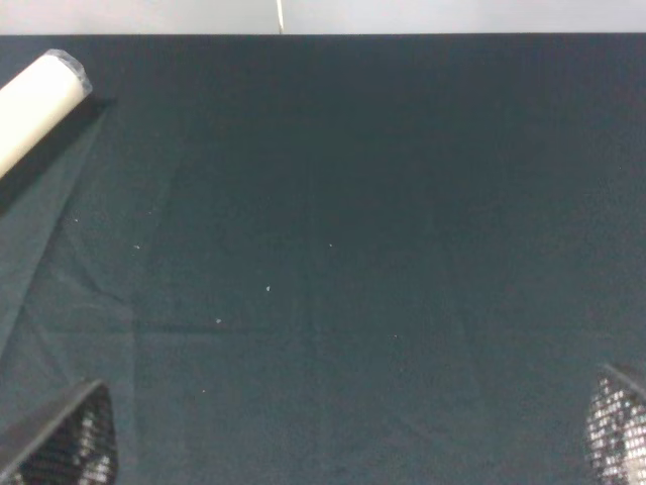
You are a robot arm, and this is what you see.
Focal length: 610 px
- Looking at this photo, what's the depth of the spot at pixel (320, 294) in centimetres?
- 43.6 centimetres
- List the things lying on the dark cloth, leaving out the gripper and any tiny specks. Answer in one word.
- Roll
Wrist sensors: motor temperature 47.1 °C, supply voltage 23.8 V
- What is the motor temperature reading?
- 47.1 °C
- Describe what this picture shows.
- A dark, lightly creased cloth covers a surface with a few tiny pale specks on it, a cream-coloured roll lies at the upper left, and two gripper fingers with a textured mesh look show at the bottom corners.
